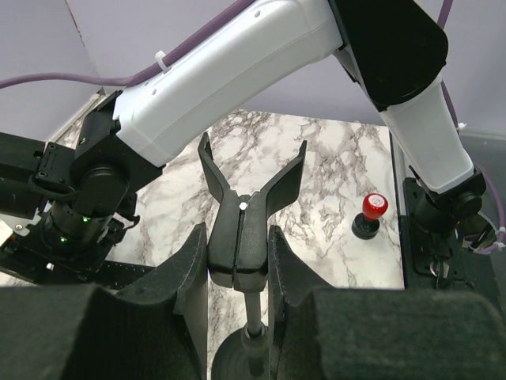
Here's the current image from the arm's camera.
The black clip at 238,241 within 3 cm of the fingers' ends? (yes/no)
Yes
